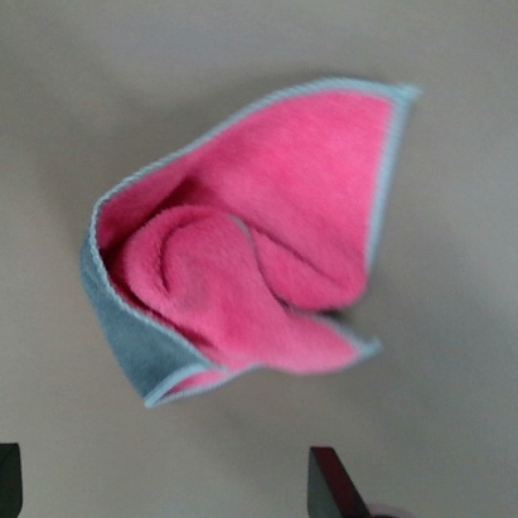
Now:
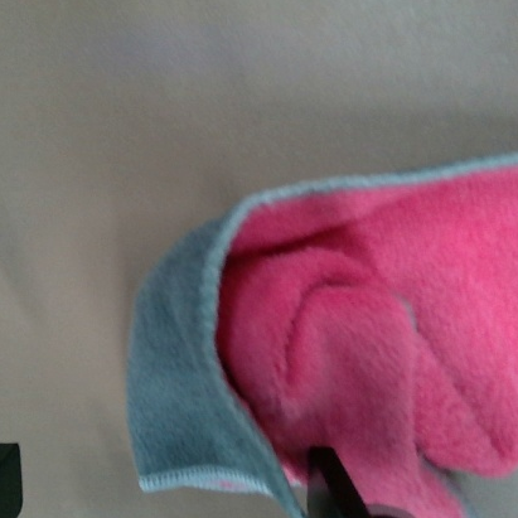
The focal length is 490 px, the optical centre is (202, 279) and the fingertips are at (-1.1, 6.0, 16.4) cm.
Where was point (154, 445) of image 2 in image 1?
[141, 374]
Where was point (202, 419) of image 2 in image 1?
[156, 345]
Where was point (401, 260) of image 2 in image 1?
[234, 192]
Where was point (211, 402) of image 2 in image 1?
[141, 324]
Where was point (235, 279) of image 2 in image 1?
[125, 246]
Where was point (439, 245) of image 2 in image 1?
[252, 173]
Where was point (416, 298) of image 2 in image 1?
[254, 211]
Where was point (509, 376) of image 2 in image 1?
[331, 235]
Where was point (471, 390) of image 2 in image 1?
[309, 253]
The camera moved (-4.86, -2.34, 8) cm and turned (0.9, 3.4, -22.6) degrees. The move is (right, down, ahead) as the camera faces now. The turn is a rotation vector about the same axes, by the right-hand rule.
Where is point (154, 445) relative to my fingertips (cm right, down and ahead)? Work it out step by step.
Match in image 1: (141, 374)
Lens distortion: small
Corrected for the turn = (141, 374) rotated by (-0.9, -3.4, 22.6) degrees = (78, 346)
Shift in y = 346 - 445 = -99 px
Pixels from centre = 346 - 279 = 67 px
Depth = (focal length * move down - pixels from centre * move ahead) / shift = (490 * (-2.34) - 67 * 8) / (-99) = (-1146.6 - 536) / (-99) = -1682.6 / (-99) = 17.0 cm
Right of the camera = (x - centre x) * depth / focal length = (154 - 202) * 17.0 / 490 = -1.7 cm
Down from the camera = (y - centre y) * depth / focal length = (445 - 279) * 17.0 / 490 = 5.8 cm
From the fingertips = (right, down, depth) - fingertips = (-1.7, 5.8, 17.0) - (-1.1, 6.0, 16.4) = (-0.6, -0.2, 0.6) cm
Between the fingers? maybe
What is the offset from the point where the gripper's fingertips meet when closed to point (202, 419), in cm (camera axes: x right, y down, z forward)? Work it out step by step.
Match in image 1: (156, 345)
Lens distortion: small
Corrected for the turn = (156, 345) rotated by (-0.9, -3.4, 22.6) degrees = (103, 325)
Shift in x = 103 - 202 = -99 px
Pixels from centre = 103 - 202 = -99 px
Depth = (focal length * move right - pixels from centre * move ahead) / shift = (490 * (-4.86) - (-99) * 8) / (-99) = (-2381.4 - (-792)) / (-99) = -1589.4 / (-99) = 16.1 cm
Right of the camera = (x - centre x) * depth / focal length = (202 - 202) * 16.1 / 490 = 0.0 cm
Down from the camera = (y - centre y) * depth / focal length = (419 - 279) * 16.1 / 490 = 4.6 cm
From the fingertips = (right, down, depth) - fingertips = (0.0, 4.6, 16.1) - (-1.1, 6.0, 16.4) = (1.1, -1.4, -0.3) cm
Between the fingers? maybe
